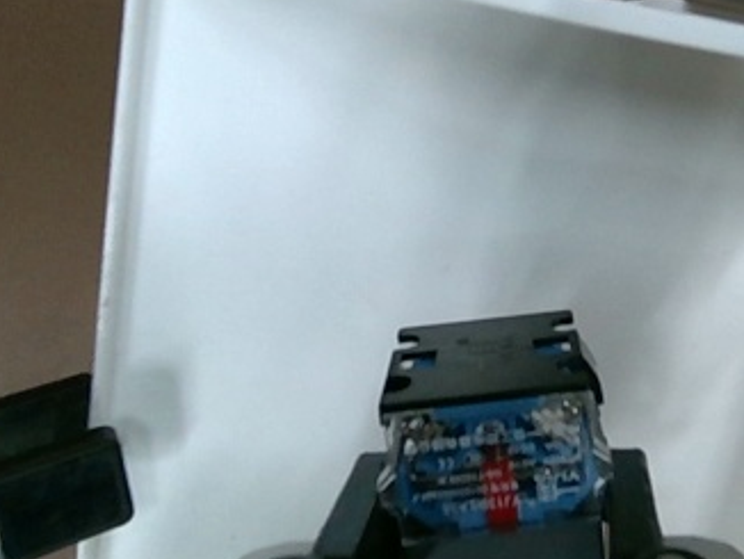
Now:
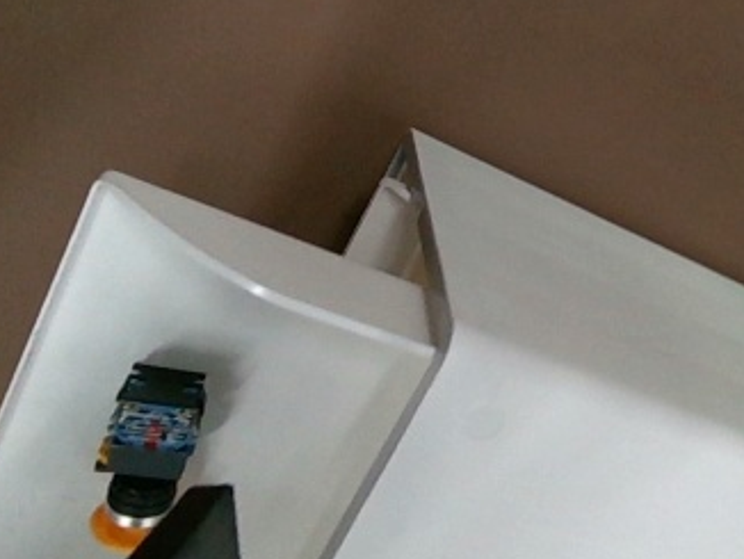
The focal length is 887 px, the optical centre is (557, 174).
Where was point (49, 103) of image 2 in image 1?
hidden
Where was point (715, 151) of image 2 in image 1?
out of view
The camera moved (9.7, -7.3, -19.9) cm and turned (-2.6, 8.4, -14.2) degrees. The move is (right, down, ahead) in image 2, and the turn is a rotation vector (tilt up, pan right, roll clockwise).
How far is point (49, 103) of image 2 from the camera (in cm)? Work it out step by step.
In image 1: hidden, so can't triangulate
Estimated depth: about 55.0 cm
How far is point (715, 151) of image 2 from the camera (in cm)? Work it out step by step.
In image 1: out of view, so can't triangulate
Estimated depth: about 67.4 cm
